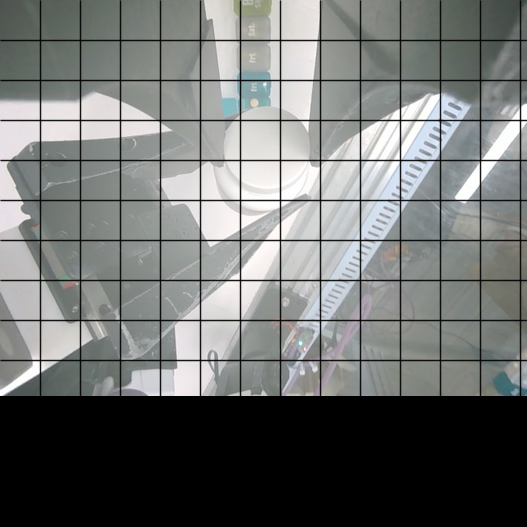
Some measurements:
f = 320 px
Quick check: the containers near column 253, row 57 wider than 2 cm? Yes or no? Yes
